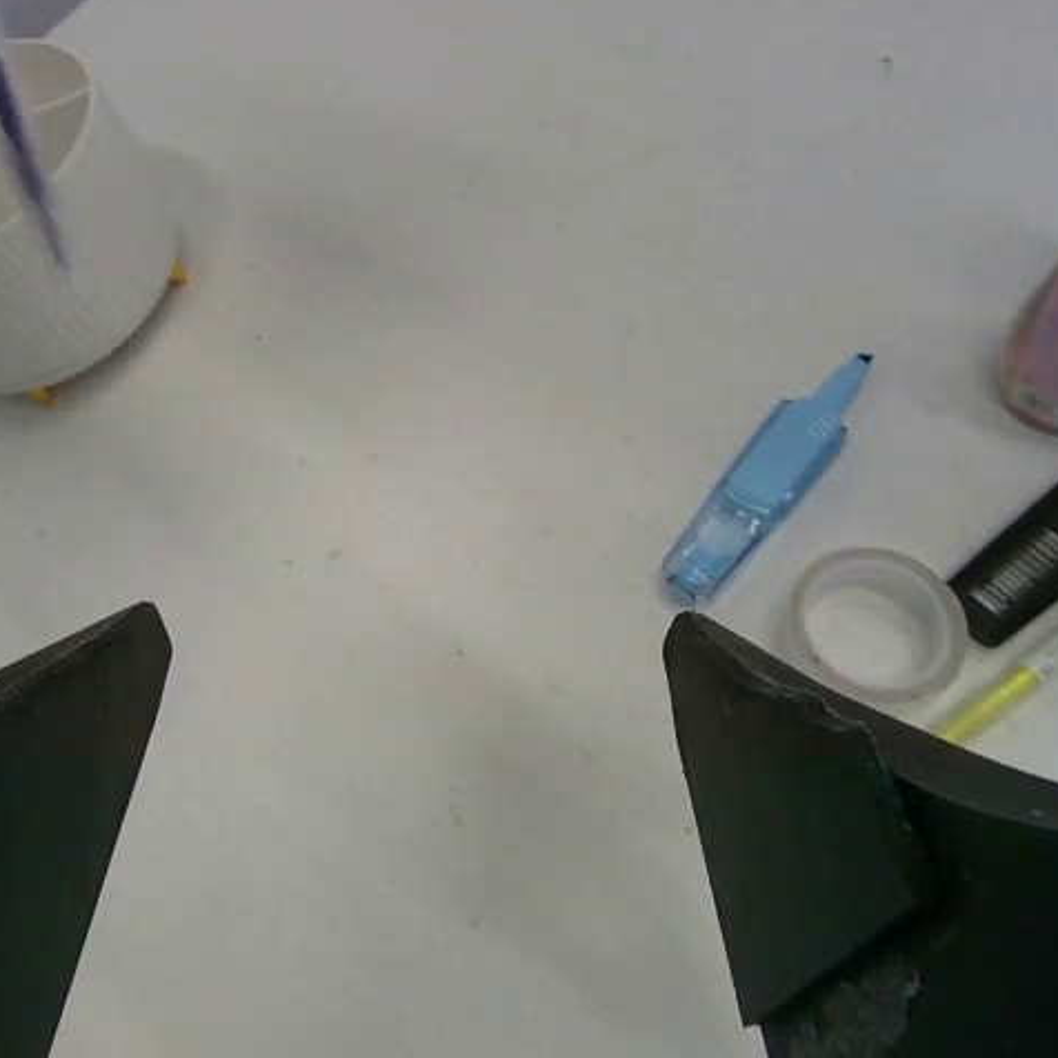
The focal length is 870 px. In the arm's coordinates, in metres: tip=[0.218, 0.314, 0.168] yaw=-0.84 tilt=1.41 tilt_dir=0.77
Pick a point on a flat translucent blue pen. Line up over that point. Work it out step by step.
Flat translucent blue pen: pixel (765, 478)
Going straight down, the gripper lands at: (548, 818)
Offset right in the picture ≈ 0.083 m
Offset up in the picture ≈ 0.105 m
Picture right, in the arm's axes = (cos(yaw), sin(yaw)) = (cos(-0.84), sin(-0.84)) = (0.667, -0.745)
Picture up, in the arm's axes = (-sin(yaw), cos(yaw)) = (0.745, 0.667)
Move = offset right × picture right + offset up × picture up = 0.083 × (0.667, -0.745) + 0.105 × (0.745, 0.667) = (0.134, 0.008) m
Goal = tip + move = (0.218, 0.314) + (0.134, 0.008) = (0.352, 0.322) m
Length of the move = √(0.134² + 0.008²) = 0.134 m
Lined up before the move (within 0.02 m)? 0.134 ≥ 0.02, so no
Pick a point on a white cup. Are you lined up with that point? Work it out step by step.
White cup: pixel (7, 283)
Going straight down, the gripper lands at: (548, 818)
Offset right in the picture ≈ -0.196 m
Offset up in the picture ≈ 0.201 m
Picture right, in the arm's axes = (cos(yaw), sin(yaw)) = (cos(-0.84), sin(-0.84)) = (0.667, -0.745)
Picture up, in the arm's axes = (-sin(yaw), cos(yaw)) = (0.745, 0.667)
Move = offset right × picture right + offset up × picture up = -0.196 × (0.667, -0.745) + 0.201 × (0.745, 0.667) = (0.019, 0.280) m
Goal = tip + move = (0.218, 0.314) + (0.019, 0.280) = (0.237, 0.594) m
Length of the move = √(0.019² + 0.280²) = 0.281 m
Lined up (within 0.02 m)? 0.281 ≥ 0.02, so no
